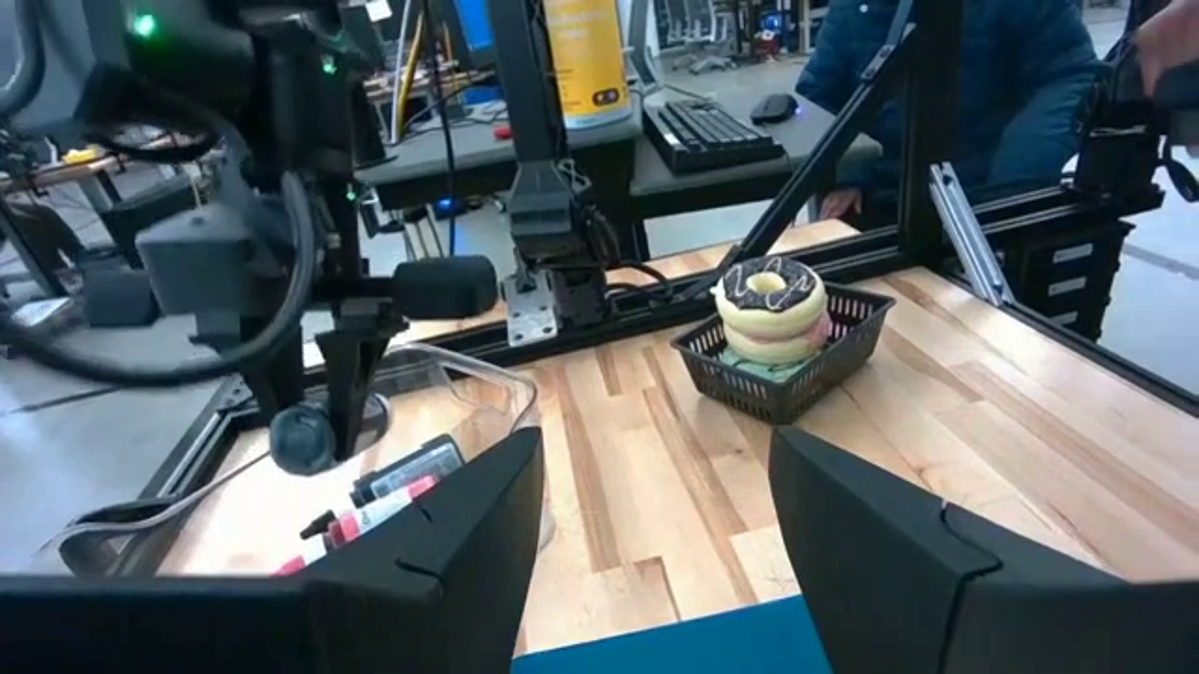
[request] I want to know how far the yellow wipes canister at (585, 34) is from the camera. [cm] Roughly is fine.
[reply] Seen from the camera, the yellow wipes canister at (585, 34) lies at a depth of 78 centimetres.
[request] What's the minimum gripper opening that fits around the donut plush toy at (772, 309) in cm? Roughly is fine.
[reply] In reality, the donut plush toy at (772, 309) is 8 centimetres wide.
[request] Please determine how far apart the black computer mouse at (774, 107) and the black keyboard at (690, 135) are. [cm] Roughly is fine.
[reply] The black keyboard at (690, 135) lies at a distance from the black computer mouse at (774, 107) of about 23 centimetres.
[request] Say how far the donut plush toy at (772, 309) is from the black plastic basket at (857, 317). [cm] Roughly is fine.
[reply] The straight-line distance between the donut plush toy at (772, 309) and the black plastic basket at (857, 317) is 12 centimetres.
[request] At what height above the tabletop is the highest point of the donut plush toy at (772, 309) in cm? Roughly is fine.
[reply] The top of the donut plush toy at (772, 309) is 9 centimetres above the tabletop.
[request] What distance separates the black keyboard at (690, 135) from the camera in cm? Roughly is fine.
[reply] Along the camera's viewing axis, the black keyboard at (690, 135) is 91 centimetres out.
